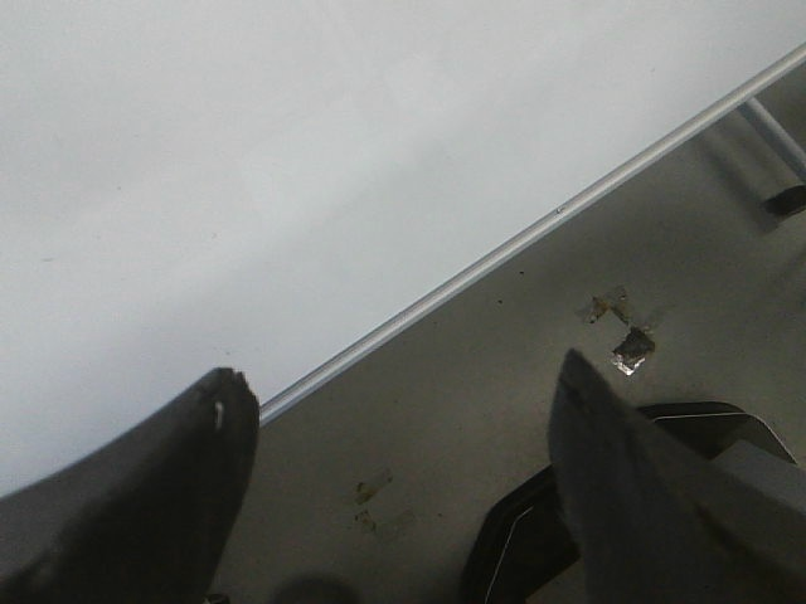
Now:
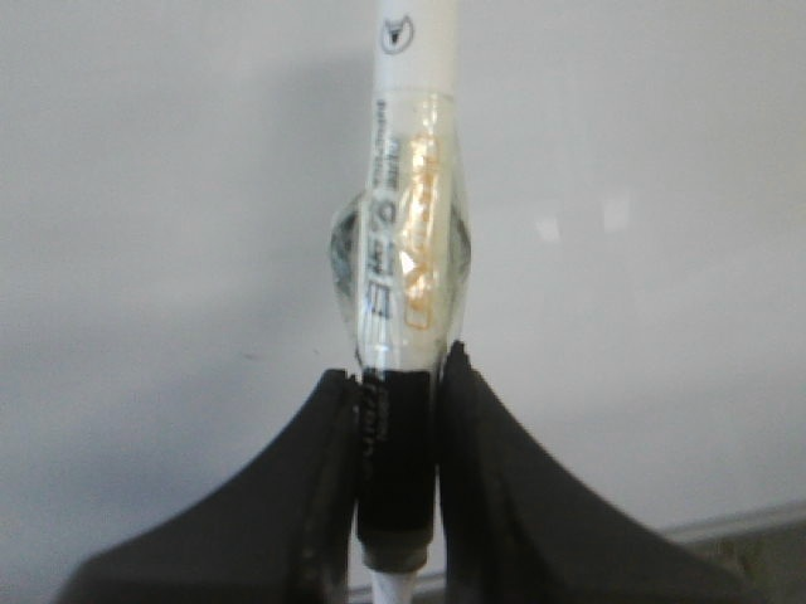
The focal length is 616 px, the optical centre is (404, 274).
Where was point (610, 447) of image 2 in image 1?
[392, 249]
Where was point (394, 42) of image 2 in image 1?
out of view
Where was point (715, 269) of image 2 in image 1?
[386, 81]
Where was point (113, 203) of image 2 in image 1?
out of view
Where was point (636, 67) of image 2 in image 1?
out of view
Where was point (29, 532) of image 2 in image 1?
out of view
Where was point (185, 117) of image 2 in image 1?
out of view
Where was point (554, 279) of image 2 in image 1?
[270, 128]
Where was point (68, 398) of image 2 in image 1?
out of view
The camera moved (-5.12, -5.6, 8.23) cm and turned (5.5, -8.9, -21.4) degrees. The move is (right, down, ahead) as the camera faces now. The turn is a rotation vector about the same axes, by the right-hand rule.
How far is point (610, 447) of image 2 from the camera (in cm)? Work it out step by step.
Same point in image 1: (392, 249)
Lens distortion: small
With the camera's turn undone = (392, 249) rotated by (-5.5, 8.9, 21.4) degrees = (485, 322)
Shift in x = 485 − 610 = -125 px
Pixels from centre = 485 − 404 = 81 px
Depth = (focal length × move right − pixels from centre × move ahead) ÷ shift = (616 × (-5.12) − 81 × 8.23) ÷ (-125) = (-3153.92 − 666.63) ÷ (-125) = -3820.55 ÷ (-125) = 30.6 cm
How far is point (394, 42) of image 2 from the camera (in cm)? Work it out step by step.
Same point in image 1: out of view, so can't triangulate
Depth ≈ 10.7 cm
